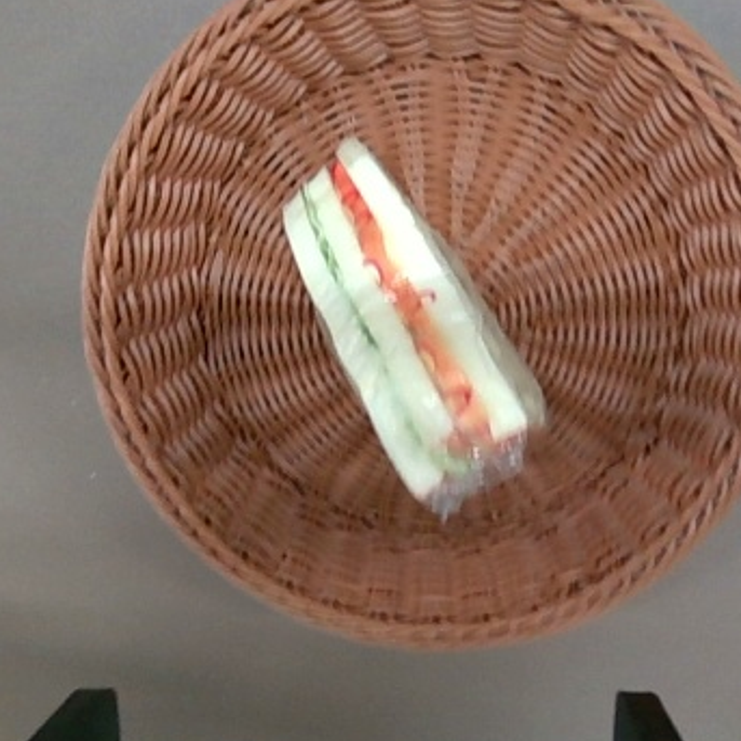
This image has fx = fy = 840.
Question: sideways offset the round reddish-brown basket @ column 197, row 165 vs gripper
[meters]
Answer: Left 0.085 m

Question: How far apart are the jaw tips and the sandwich @ column 402, row 327, in meters?
Answer: 0.162 m

Question: Along the approach direction, how far is the round reddish-brown basket @ column 197, row 165 past the fingertips, in meters?
Answer: 0.206 m

